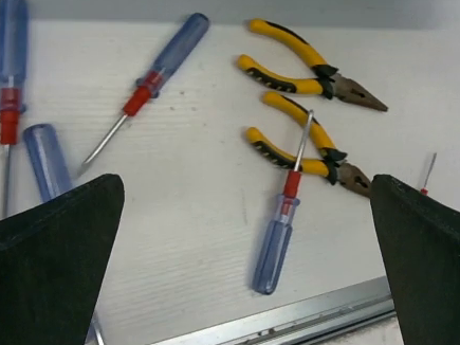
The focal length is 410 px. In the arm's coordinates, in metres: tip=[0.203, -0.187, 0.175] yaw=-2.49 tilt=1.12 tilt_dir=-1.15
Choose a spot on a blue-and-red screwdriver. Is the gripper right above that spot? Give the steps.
Blue-and-red screwdriver: at (276, 240)
Where the gripper would land: (151, 200)
Offset right in the image ≈ 0.098 m
Offset up in the image ≈ -0.031 m
Image right, in the arm's axes = (cos(yaw), sin(yaw)) = (cos(-2.49), sin(-2.49)) = (-0.795, -0.606)
Image up, in the arm's axes = (-sin(yaw), cos(yaw)) = (0.606, -0.795)
Move = offset right · image right + offset up · image up = 0.098 · (-0.795, -0.606) + (-0.031) · (0.606, -0.795) = (-0.097, -0.035) m
Target = tip + move = (0.203, -0.187) + (-0.097, -0.035) = (0.106, -0.222) m
Length of the move = √((-0.097)² + (-0.035)²) = 0.103 m
Lined up (within 0.02 m)? 0.103 ≥ 0.02, so no
